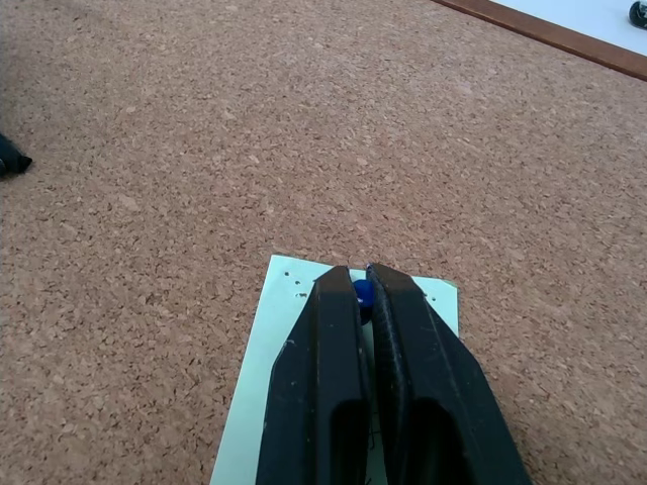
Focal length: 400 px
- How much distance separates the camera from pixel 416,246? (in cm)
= 11.3
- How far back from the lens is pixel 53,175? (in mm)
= 122
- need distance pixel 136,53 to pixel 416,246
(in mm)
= 140
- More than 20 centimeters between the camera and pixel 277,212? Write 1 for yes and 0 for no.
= 0
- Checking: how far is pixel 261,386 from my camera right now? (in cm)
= 8.8
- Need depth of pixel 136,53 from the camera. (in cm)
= 16.3
